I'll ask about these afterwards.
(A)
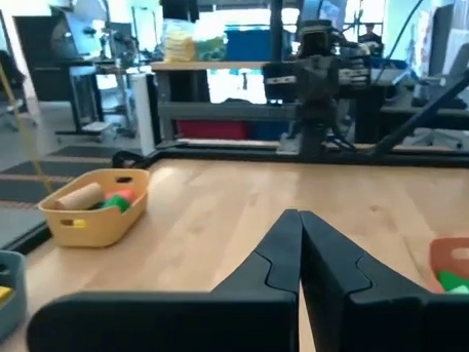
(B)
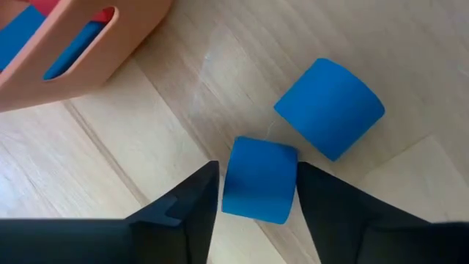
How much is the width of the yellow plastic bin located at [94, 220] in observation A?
~152mm
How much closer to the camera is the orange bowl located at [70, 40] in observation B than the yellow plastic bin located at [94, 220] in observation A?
338mm
